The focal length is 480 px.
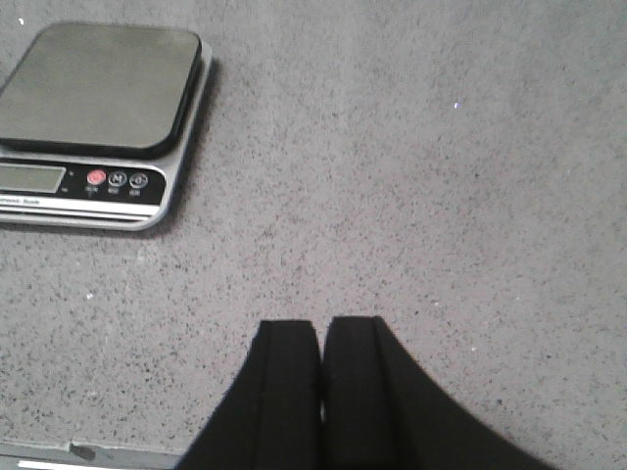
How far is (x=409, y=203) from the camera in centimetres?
36.2

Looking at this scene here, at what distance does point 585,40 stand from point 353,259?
364mm

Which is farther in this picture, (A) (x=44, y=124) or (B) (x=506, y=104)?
(B) (x=506, y=104)

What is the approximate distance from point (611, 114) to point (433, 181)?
0.622ft

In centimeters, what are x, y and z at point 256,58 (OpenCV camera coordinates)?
(-5.1, -15.6, 45.6)

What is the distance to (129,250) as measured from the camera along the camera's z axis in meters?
0.329

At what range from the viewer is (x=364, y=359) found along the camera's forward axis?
9.3 centimetres

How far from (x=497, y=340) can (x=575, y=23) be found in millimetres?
388

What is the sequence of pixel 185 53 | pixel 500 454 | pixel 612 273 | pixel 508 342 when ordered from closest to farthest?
pixel 500 454, pixel 508 342, pixel 612 273, pixel 185 53

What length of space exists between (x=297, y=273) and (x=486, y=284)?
12.7 centimetres

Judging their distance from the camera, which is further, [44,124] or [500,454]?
[44,124]

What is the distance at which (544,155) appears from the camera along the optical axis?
0.396 metres

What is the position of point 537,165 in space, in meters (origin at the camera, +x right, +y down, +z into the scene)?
(0.182, -0.046, 0.389)

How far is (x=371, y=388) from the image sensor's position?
0.085m

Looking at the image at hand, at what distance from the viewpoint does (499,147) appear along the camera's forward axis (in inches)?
15.71

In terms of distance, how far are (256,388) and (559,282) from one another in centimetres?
30.2

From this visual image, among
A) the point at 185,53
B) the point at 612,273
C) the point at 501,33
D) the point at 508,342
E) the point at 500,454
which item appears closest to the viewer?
the point at 500,454

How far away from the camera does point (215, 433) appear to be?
7.1cm

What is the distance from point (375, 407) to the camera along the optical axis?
80 mm

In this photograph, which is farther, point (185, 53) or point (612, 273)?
point (185, 53)

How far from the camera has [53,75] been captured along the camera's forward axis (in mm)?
375

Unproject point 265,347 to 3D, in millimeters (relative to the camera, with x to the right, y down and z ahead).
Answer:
(-9, 24, 96)

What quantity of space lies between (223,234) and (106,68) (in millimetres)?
169
